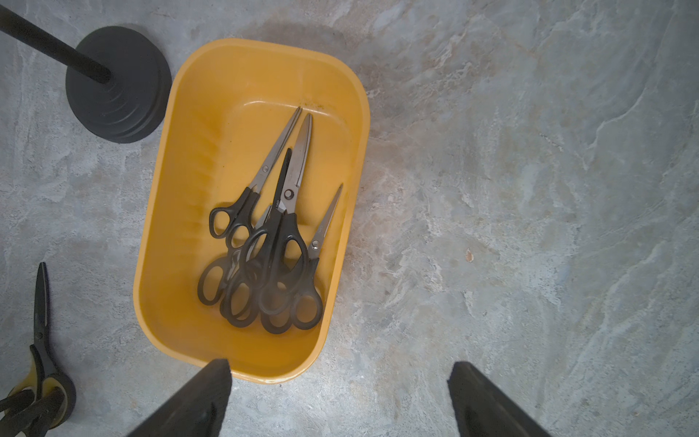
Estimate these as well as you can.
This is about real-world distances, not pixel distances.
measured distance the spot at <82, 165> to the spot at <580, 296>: 21.7 inches
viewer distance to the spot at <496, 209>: 9.6 inches
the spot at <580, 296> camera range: 9.3 inches
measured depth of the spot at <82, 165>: 11.3 inches
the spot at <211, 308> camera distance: 10.5 inches
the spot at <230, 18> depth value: 10.6 inches
